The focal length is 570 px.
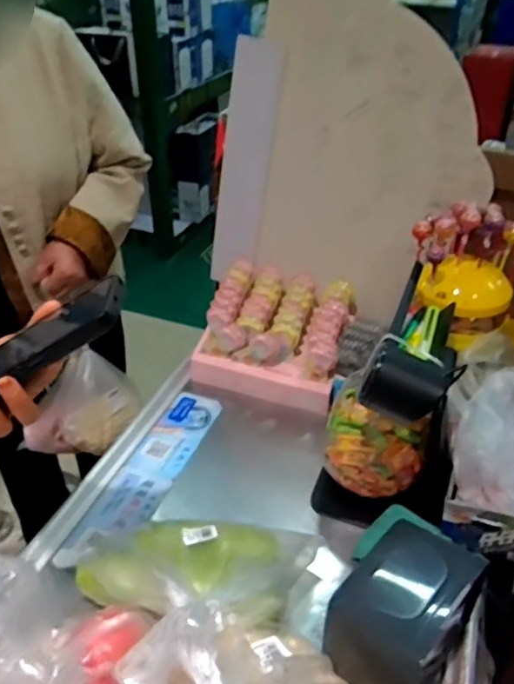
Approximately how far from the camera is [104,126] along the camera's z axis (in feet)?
3.320

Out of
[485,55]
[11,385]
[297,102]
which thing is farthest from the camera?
[485,55]

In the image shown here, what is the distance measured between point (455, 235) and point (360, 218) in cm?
20.3

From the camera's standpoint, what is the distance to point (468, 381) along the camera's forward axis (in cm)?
76.2

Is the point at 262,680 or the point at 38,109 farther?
the point at 38,109

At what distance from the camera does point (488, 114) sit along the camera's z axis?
7.719 ft

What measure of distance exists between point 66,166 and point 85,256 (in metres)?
0.150

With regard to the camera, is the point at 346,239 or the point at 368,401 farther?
the point at 346,239

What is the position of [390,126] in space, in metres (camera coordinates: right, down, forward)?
(0.203, -0.326, 0.858)

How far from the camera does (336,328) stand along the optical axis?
0.884m

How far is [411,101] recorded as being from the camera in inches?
32.22

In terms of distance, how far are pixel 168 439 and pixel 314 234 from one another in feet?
1.383

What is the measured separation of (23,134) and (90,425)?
51.5 centimetres

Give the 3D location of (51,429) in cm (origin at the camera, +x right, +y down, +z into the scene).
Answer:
(-38.7, 16.6, 110.3)

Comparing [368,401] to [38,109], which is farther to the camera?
[38,109]

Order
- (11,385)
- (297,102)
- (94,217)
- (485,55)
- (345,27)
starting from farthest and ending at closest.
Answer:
(485,55) > (94,217) > (297,102) > (345,27) > (11,385)

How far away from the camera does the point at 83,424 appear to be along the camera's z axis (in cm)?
108.0

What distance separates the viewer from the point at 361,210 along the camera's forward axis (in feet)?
3.103

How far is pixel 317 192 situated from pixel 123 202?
1.160 ft

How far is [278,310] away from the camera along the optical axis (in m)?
0.942

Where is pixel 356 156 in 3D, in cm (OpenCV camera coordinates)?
(15.9, -29.6, 90.9)

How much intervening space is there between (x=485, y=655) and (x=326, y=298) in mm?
536

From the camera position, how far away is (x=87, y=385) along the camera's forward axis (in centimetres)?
107.1
